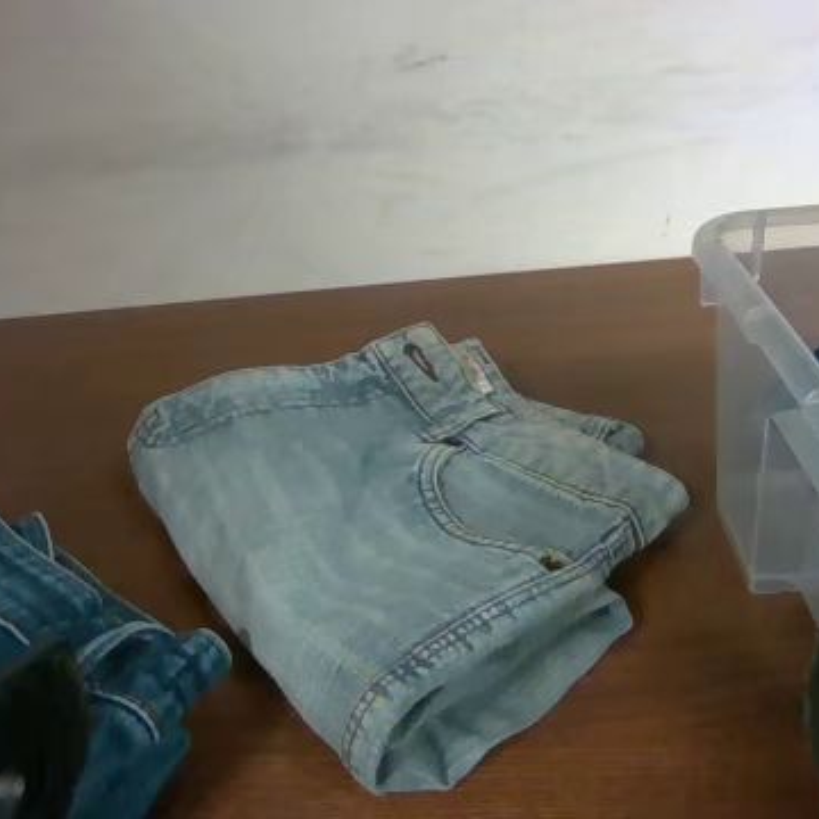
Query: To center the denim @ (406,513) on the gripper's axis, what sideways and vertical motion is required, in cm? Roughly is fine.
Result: 2 centimeters left, then 11 centimeters down
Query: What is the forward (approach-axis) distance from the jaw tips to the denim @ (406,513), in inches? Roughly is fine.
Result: 8 inches
